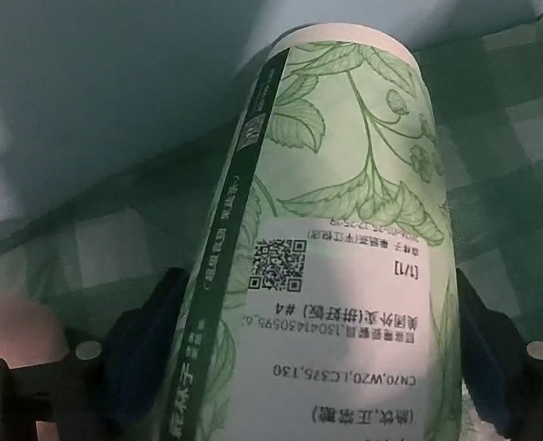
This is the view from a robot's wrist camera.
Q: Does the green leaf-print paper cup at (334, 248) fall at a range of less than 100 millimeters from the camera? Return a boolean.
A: true
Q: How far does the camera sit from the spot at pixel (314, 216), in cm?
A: 7.6 centimeters
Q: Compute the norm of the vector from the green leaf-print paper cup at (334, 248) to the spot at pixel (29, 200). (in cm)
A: 15.4 centimeters
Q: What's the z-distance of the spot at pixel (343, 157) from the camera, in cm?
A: 8.2 centimeters
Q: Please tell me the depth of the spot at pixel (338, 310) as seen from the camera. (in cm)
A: 6.8 centimeters
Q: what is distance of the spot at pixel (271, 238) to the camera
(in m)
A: 0.075 meters
